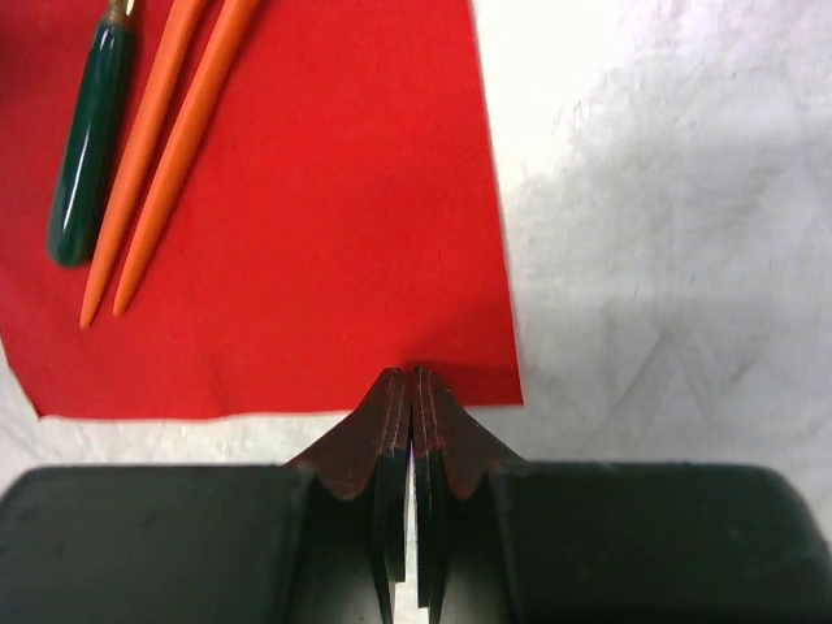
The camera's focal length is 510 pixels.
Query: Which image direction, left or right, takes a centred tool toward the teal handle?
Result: left
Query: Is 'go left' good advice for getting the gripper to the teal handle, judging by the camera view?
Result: yes
